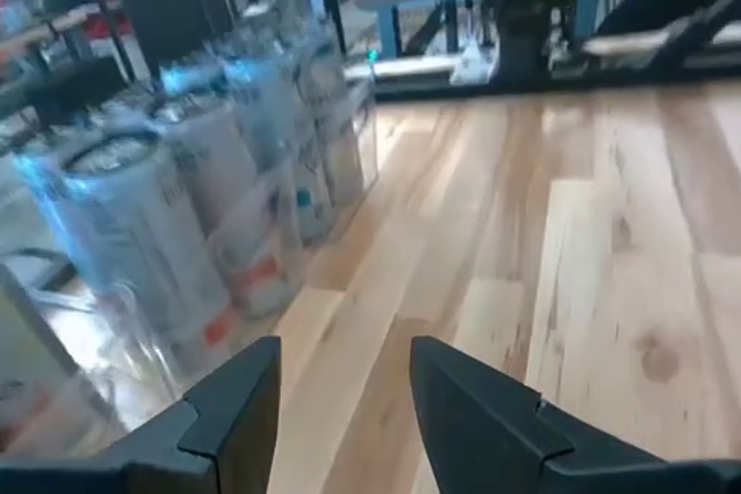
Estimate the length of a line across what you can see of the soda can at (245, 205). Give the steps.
Actual size: about 15.2 cm
Edges: (195, 95), (286, 294)
Size in pixels = sqrt((286 - 195)^2 + (294 - 95)^2) = 219 px
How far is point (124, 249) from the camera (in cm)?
25.6
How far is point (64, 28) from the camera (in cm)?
357.3
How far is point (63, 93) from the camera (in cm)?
329.8
